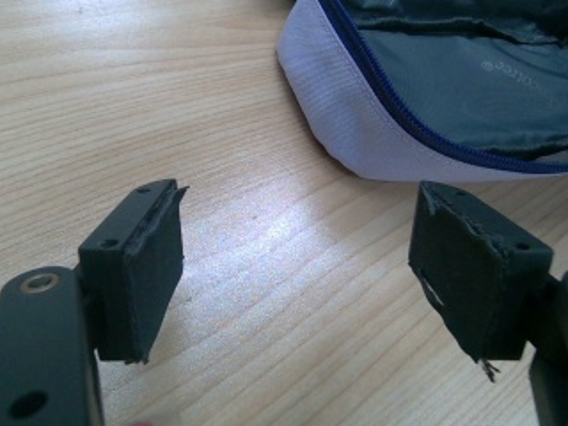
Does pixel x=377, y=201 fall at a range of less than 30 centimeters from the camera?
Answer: yes
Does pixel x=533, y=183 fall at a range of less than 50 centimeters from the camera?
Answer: yes
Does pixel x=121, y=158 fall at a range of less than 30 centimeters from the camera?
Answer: yes
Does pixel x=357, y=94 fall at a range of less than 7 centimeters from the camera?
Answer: no
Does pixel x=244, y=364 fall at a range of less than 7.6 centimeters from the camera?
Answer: no
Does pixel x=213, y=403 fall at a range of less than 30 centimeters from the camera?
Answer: yes
